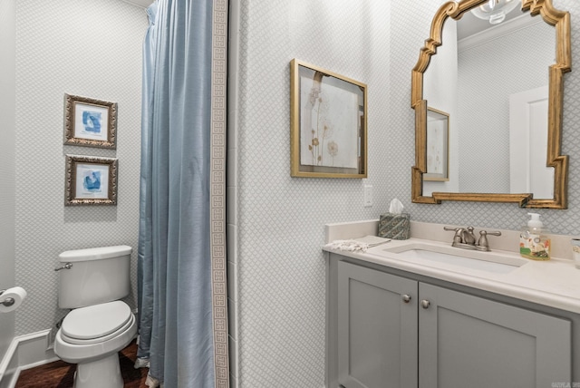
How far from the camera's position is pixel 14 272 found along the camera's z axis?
1.73 m

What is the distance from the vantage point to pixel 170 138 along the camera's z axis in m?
1.37

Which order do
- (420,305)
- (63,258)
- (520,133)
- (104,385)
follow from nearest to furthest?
(420,305)
(520,133)
(104,385)
(63,258)

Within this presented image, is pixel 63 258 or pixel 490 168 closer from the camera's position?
pixel 490 168

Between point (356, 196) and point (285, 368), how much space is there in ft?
3.04

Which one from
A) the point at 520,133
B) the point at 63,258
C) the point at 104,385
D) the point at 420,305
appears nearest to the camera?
the point at 420,305

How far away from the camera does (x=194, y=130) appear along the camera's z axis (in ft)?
3.87

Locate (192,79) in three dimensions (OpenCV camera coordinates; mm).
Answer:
(-416, -490, 1188)

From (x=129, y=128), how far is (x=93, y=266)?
1.03 m

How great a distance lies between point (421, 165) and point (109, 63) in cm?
228

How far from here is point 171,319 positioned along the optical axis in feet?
4.18

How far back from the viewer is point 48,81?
1838 mm

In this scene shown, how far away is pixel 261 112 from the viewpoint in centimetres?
120

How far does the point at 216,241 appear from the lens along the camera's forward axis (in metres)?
1.16

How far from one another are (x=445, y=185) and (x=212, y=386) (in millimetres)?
1471

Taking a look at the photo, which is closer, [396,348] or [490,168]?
[396,348]

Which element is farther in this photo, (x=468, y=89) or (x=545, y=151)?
(x=468, y=89)

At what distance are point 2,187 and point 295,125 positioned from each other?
163cm

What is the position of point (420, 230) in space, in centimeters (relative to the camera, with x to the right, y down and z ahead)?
(74, 21, 159)

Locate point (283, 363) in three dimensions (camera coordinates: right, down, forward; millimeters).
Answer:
(-31, 763, 1256)

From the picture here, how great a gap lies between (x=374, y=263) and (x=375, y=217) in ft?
1.77

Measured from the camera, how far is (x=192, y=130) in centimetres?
118

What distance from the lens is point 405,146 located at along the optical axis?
1668mm
